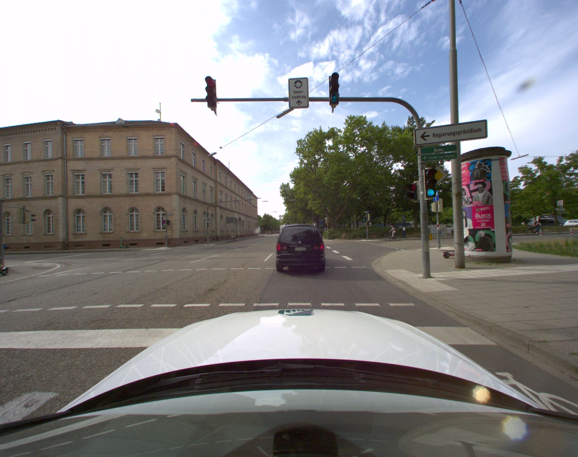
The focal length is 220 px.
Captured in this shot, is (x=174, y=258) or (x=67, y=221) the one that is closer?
(x=174, y=258)

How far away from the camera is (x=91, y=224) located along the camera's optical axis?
24163mm

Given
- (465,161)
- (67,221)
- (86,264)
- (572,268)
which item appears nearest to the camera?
(572,268)

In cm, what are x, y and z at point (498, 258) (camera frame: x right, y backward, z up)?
(723, -762, -110)

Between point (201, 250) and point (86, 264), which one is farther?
point (201, 250)

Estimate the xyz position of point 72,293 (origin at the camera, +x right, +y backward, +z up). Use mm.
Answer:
(-5750, -5634, -1692)

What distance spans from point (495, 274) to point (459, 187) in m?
3.79

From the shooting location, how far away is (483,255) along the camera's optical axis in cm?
781

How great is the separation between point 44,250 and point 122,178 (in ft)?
38.2

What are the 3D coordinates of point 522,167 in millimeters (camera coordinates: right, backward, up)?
(35378, -33310, 9087)

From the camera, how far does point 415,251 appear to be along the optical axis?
39.7 ft

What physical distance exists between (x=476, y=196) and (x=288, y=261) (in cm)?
727

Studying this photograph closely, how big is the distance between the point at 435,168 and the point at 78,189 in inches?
1353

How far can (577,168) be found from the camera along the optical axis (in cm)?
2882

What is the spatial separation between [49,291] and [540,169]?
168 ft

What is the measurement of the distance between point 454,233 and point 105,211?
31858mm

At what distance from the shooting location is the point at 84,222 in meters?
25.6

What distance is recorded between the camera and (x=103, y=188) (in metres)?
24.8

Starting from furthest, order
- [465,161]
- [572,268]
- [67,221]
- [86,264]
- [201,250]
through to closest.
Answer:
1. [67,221]
2. [201,250]
3. [86,264]
4. [465,161]
5. [572,268]

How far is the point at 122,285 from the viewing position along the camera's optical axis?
20.6 ft

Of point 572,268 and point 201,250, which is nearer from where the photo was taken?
point 572,268

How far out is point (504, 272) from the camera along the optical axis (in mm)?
6280

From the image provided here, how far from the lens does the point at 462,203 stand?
7211mm
